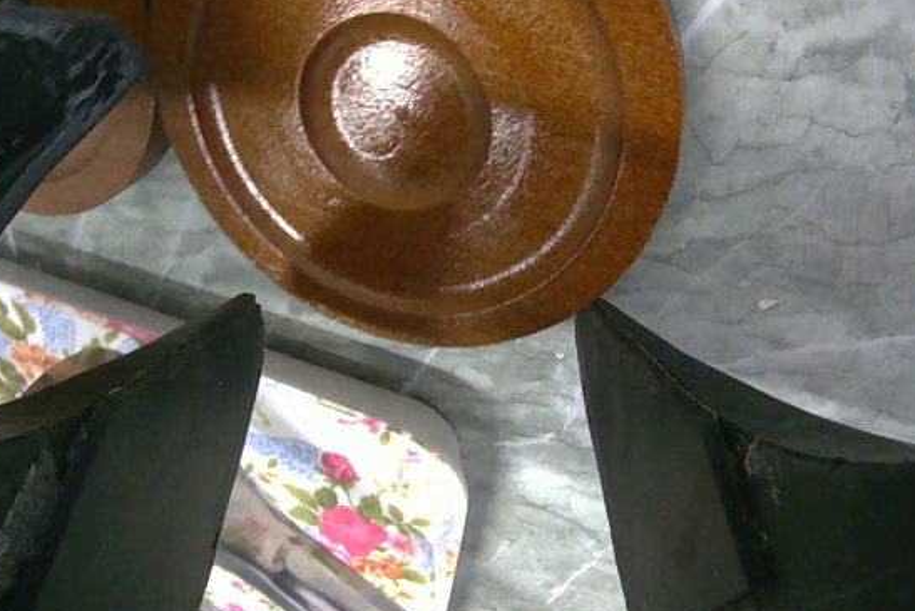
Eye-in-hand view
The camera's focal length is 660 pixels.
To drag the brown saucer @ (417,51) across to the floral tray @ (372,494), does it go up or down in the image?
down
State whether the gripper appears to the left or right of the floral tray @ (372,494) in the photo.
right
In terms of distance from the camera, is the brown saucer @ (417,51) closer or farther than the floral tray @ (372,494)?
closer
